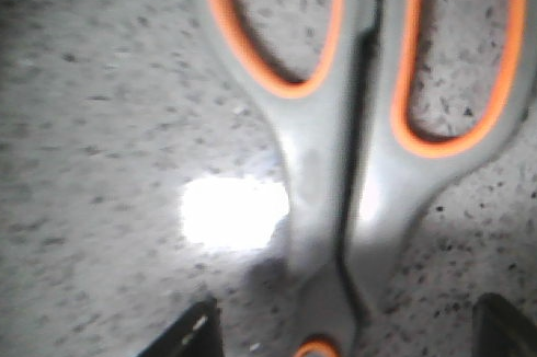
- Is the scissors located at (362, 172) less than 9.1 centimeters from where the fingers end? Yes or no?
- yes
